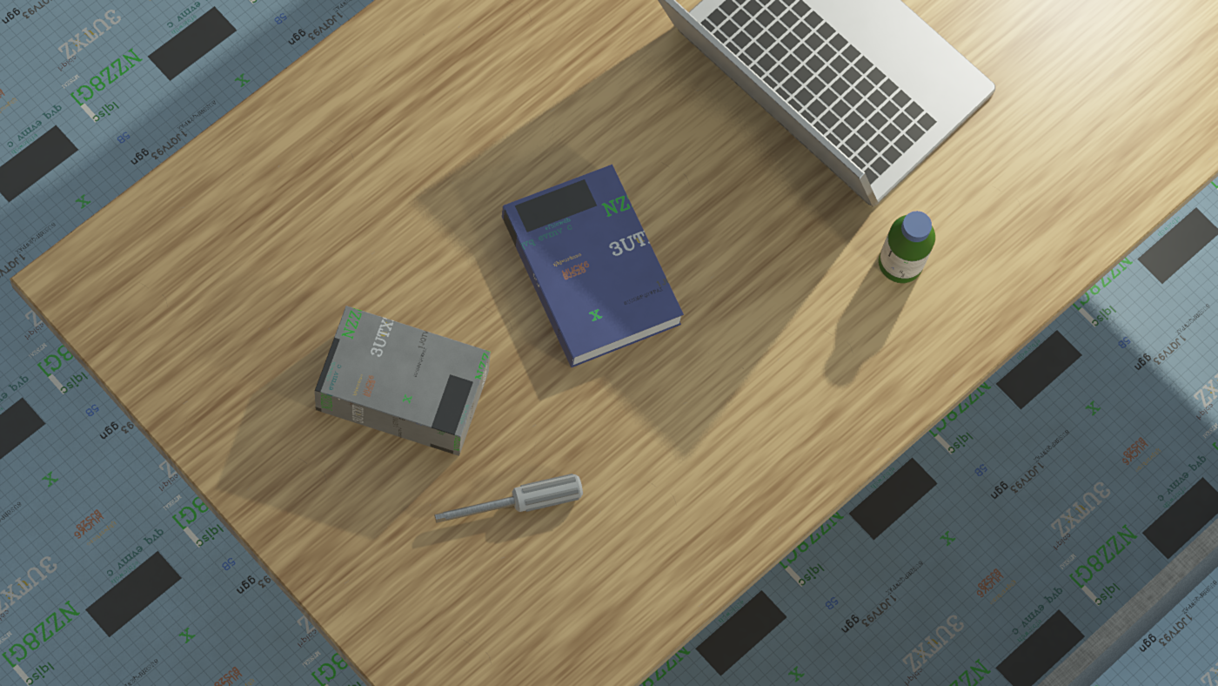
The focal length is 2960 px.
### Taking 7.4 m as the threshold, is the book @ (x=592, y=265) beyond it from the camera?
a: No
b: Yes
a

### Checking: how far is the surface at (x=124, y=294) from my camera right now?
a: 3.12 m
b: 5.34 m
a

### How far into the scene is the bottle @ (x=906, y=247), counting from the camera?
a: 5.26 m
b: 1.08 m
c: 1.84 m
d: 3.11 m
d

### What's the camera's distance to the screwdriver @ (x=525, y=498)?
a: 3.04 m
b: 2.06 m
a

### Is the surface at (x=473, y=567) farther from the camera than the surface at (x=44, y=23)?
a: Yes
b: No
b

